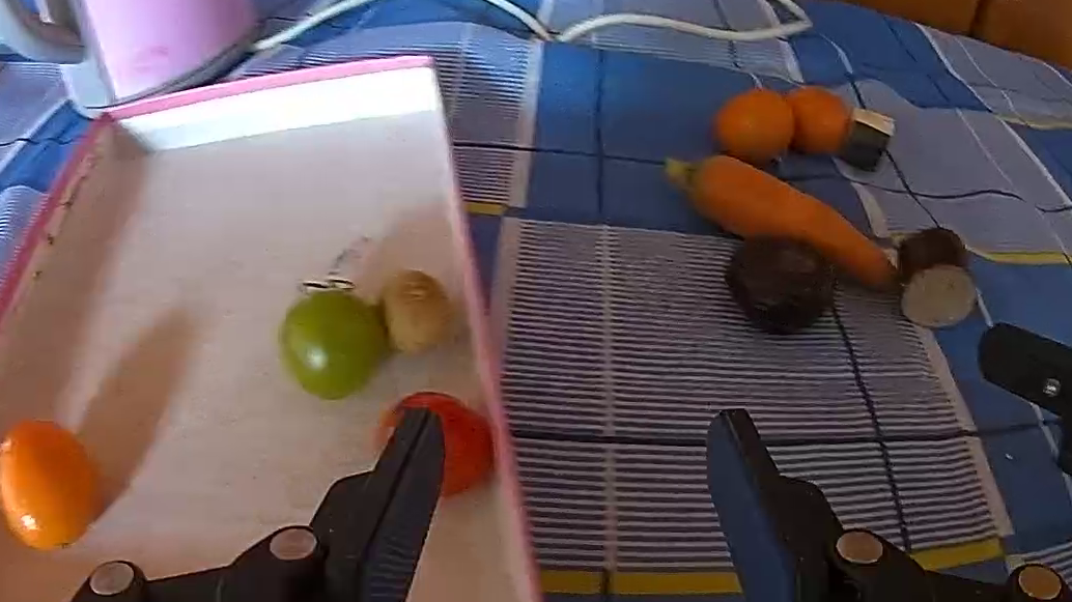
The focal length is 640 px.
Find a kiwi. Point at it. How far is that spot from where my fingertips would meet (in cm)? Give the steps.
Where the fingertips would meet: pixel (570, 419), depth: about 13.1 cm
Kiwi: pixel (415, 310), depth: about 18.7 cm
Ahead = object depth - fingertip depth = 18.7 - 13.1 = 5.6 cm
Right of the fingertips: about -4.7 cm
Down from the fingertips: about -1.7 cm
Distance = sqrt(ahead^2 + right^2 + down^2) = sqrt(5.6^2 + (-4.7)^2 + (-1.7)^2) = 7.5 cm
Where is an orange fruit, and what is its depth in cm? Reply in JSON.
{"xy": [45, 484], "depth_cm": 12.3}
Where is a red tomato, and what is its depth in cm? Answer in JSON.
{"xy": [466, 439], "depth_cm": 15.8}
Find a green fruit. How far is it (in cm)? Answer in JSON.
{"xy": [331, 346], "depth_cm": 16.9}
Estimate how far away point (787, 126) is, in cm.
30.3
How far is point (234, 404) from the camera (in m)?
0.18
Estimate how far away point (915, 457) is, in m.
0.18
